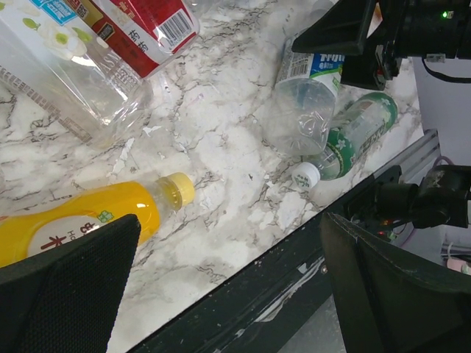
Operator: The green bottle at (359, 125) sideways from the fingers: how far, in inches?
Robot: right 6.2
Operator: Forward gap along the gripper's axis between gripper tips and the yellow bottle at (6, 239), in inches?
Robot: 0.3
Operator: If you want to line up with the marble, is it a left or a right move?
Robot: left
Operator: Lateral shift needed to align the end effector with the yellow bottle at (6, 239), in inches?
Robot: left 4.9
